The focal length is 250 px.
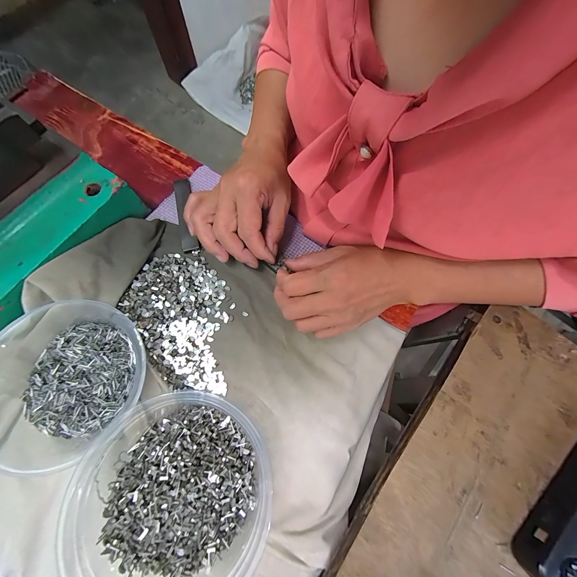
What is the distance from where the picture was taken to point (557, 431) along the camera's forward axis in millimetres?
206

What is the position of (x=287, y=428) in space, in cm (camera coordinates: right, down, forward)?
(-0.1, 12.5, 22.0)

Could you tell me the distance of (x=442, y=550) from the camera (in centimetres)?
17.7

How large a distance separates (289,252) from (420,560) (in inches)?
10.66

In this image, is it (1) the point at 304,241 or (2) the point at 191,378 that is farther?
(1) the point at 304,241

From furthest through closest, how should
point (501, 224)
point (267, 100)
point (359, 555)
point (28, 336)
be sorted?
point (267, 100)
point (28, 336)
point (359, 555)
point (501, 224)

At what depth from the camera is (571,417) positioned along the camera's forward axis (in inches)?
8.23

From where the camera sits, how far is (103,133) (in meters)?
0.327

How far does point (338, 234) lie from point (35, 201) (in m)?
0.281

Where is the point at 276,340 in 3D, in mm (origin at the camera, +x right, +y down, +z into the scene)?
(-11, 51, 243)

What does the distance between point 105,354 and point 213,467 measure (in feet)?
0.435

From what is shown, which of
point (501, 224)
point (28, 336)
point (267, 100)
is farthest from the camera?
point (267, 100)

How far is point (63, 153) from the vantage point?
0.763 ft

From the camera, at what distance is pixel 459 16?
0.392 ft

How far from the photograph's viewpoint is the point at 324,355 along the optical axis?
0.240 metres

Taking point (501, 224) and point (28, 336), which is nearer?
point (501, 224)

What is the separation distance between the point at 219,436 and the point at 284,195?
0.725 ft

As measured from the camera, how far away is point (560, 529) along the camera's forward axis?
16.7 cm

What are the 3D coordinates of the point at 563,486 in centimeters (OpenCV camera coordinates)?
(20.6, 14.8, 18.4)

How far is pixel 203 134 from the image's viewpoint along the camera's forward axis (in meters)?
1.261

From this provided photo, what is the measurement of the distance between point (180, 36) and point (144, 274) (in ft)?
4.752

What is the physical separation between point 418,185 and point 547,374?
21.3cm

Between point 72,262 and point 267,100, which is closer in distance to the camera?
point 72,262
